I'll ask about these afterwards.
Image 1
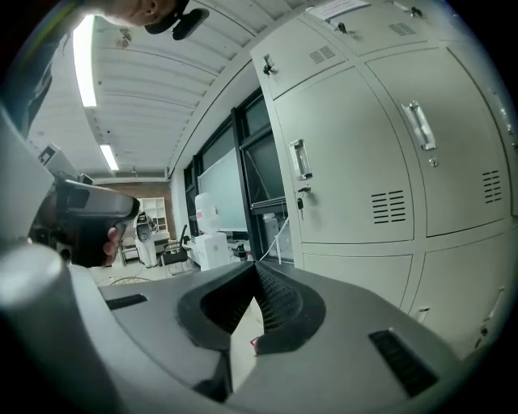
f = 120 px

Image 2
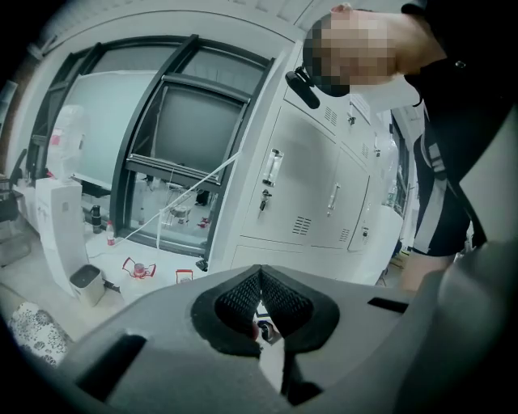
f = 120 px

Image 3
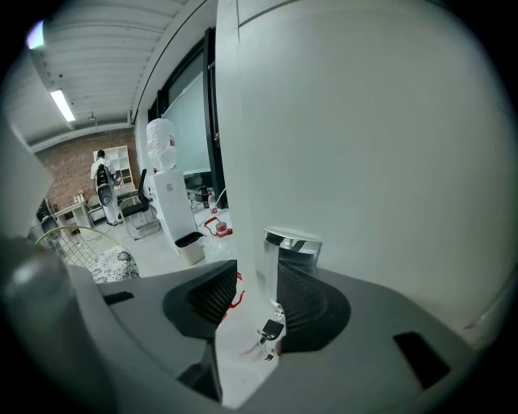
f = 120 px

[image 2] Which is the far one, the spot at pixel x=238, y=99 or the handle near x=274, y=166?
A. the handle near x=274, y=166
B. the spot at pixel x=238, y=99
B
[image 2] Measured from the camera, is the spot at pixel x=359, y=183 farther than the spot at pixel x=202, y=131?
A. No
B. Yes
A
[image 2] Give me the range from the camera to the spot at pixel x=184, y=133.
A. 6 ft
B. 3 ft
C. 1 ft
B
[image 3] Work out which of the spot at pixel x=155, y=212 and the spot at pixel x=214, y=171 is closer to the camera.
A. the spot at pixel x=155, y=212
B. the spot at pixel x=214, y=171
B
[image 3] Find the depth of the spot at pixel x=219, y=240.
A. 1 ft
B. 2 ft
B
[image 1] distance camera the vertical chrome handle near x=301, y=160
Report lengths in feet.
1 ft
